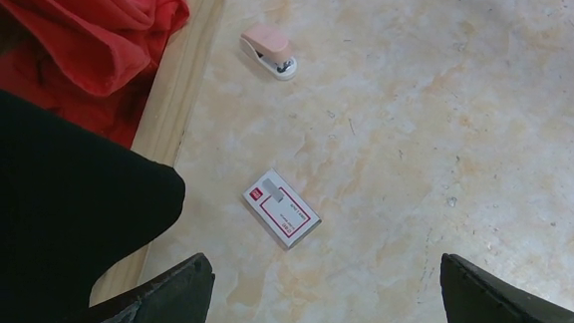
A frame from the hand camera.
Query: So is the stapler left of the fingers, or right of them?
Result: left
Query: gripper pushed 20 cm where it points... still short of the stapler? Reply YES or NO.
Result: YES
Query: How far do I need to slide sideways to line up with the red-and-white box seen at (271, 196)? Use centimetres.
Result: 5.1 to the left
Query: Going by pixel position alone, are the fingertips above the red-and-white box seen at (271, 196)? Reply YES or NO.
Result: NO
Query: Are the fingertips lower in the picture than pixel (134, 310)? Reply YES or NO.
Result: NO
